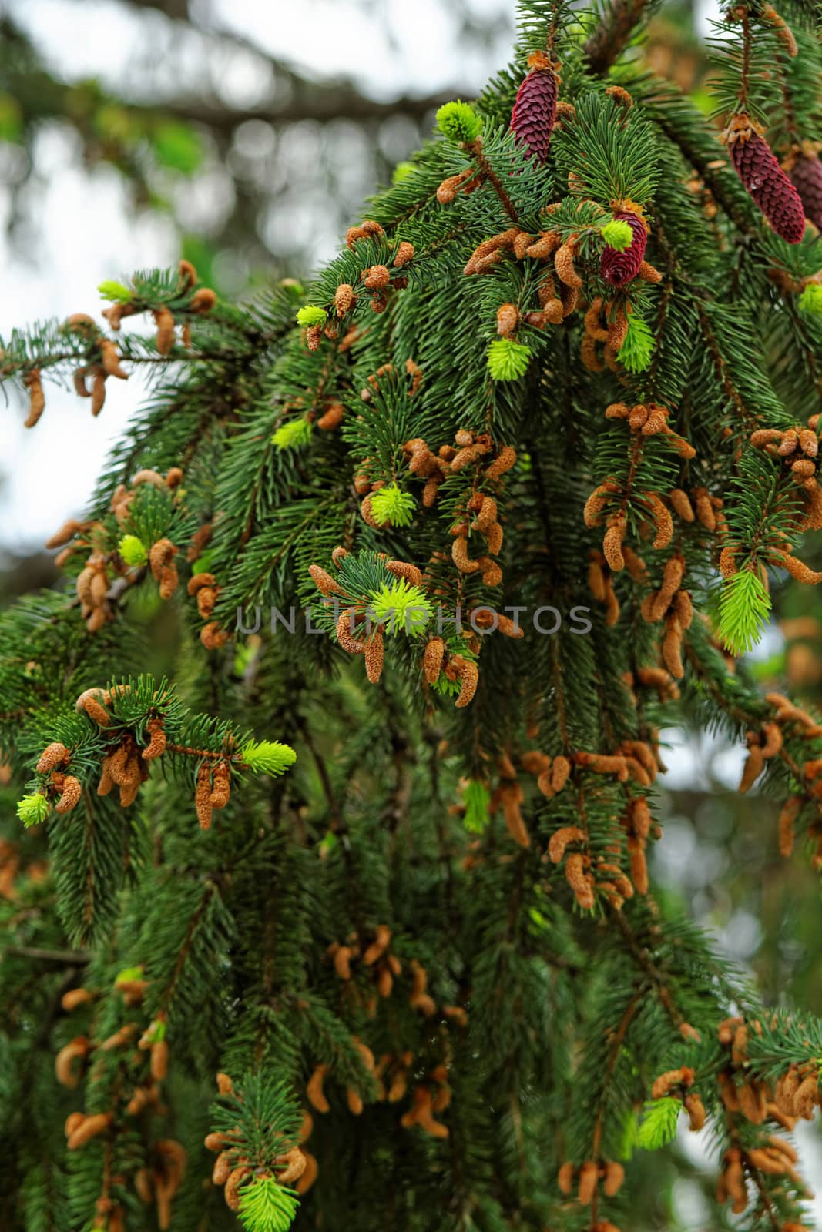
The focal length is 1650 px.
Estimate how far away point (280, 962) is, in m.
0.724
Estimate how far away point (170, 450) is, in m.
0.737
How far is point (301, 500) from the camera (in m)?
0.678
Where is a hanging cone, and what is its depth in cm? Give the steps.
Location: (766, 179)
Endpoints: (733, 120), (799, 240)
Size in the image = sqrt((799 - 733)**2 + (240 - 120)**2) = 137 px
Physical size ~ 5.3 cm
Distance = focal length * physical size / size in the image = 1650 * 5.3 / 137 = 63.8 cm
